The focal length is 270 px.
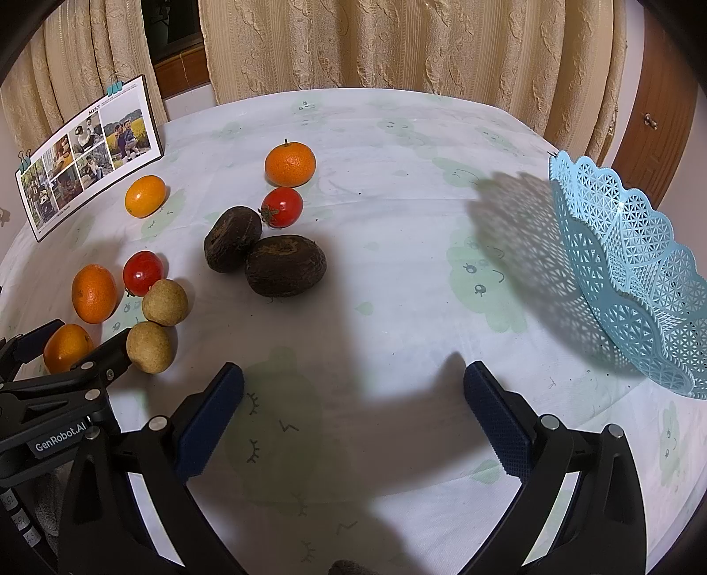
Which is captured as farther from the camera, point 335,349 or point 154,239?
point 154,239

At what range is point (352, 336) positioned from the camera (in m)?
0.123

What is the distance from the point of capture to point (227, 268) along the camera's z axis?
0.454 feet

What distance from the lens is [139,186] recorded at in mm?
176

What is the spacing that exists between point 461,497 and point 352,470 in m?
0.047

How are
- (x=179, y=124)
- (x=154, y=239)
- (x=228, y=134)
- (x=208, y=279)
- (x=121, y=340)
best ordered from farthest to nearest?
1. (x=179, y=124)
2. (x=228, y=134)
3. (x=154, y=239)
4. (x=208, y=279)
5. (x=121, y=340)

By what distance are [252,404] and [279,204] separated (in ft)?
0.378

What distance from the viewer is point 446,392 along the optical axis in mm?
106

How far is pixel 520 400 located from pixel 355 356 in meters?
0.071

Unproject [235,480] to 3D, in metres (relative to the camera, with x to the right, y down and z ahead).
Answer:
(-0.047, 0.079, 0.084)

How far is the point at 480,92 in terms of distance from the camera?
54.0 centimetres

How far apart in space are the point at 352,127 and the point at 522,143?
234 mm

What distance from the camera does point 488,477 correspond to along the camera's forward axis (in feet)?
0.267

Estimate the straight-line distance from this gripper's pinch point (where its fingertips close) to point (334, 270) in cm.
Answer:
5.1

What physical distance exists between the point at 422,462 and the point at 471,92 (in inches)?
32.91

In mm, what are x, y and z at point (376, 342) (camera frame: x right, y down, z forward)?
(12, 24, 121)

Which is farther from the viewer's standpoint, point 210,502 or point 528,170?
point 528,170

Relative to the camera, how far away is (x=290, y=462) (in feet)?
0.296

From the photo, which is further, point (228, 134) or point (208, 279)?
point (228, 134)

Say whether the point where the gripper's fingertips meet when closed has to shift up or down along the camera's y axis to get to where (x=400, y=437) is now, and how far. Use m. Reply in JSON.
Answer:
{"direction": "down", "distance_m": 0.022}

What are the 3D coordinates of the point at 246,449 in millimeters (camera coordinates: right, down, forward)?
(-43, 66, 93)

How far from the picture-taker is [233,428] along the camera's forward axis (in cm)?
9.8

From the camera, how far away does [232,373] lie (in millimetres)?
97

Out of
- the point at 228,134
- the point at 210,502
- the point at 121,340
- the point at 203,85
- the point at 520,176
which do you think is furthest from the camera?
the point at 203,85

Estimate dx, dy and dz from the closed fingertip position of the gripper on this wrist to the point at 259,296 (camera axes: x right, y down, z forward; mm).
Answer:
(-49, -33, 9)

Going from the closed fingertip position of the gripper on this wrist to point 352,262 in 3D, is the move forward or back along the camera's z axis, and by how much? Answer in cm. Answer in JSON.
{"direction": "forward", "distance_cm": 2.1}

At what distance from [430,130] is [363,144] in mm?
98
